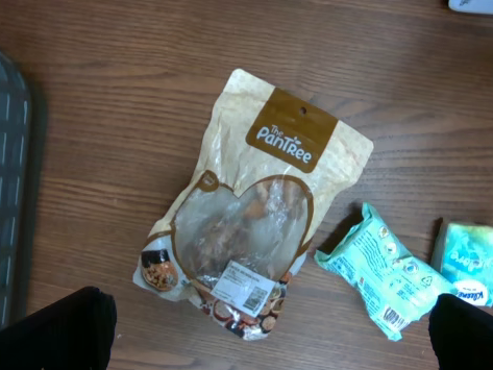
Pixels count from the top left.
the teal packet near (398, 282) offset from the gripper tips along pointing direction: 7 inches.
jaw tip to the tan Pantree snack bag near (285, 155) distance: 9 inches.
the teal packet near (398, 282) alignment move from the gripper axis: Right: 5 inches, then down: 6 inches.
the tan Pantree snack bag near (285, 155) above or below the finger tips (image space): Above.
